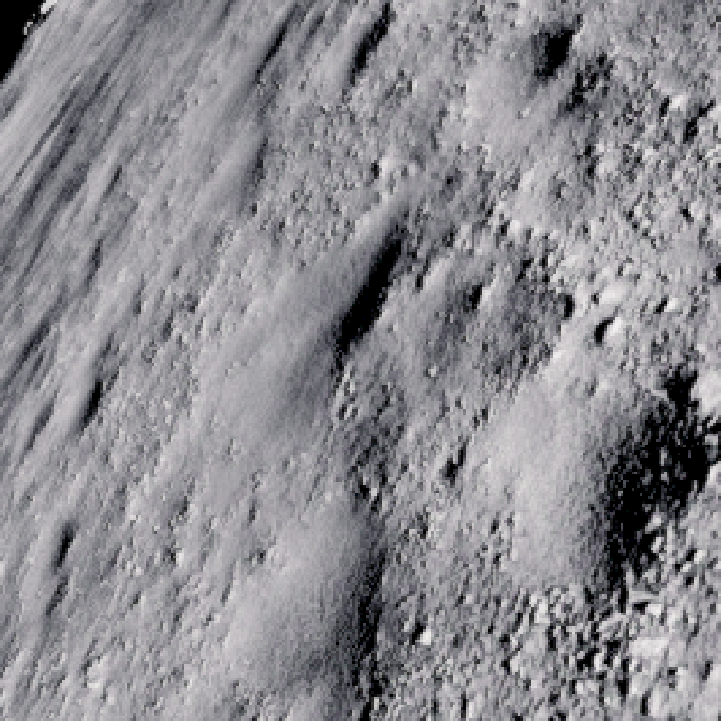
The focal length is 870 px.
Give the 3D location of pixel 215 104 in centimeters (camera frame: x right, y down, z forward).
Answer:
(-142, -242, 816)

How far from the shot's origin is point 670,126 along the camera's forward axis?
3468 millimetres

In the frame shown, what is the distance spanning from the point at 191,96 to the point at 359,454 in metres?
6.41

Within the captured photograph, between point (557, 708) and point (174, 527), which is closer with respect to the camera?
point (557, 708)

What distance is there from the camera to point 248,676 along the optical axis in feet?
11.7

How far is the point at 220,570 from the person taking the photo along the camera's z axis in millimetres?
4106

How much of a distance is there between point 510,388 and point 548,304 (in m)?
0.35

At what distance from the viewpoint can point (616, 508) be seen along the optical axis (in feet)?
9.12

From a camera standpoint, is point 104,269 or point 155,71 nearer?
point 104,269

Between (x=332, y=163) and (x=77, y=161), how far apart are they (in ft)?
27.6

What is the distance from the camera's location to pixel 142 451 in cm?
544

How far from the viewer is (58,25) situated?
4124cm

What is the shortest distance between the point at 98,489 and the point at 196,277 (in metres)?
1.70

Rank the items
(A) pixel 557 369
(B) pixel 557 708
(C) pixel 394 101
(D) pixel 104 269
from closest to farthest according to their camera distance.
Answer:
(B) pixel 557 708, (A) pixel 557 369, (C) pixel 394 101, (D) pixel 104 269

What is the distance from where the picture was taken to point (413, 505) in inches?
133

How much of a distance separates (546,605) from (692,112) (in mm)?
1851

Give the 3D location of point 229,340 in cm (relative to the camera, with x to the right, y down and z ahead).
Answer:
(-84, -12, 532)

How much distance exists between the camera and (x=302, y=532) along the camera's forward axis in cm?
380

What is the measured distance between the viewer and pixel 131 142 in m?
10.1

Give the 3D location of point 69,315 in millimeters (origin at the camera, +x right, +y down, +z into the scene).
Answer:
(-2955, -454, 8357)

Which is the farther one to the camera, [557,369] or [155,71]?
[155,71]

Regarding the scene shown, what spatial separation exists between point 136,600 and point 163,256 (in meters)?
3.37

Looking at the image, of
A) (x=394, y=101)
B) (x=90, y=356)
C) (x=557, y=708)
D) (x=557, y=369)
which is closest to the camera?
(x=557, y=708)
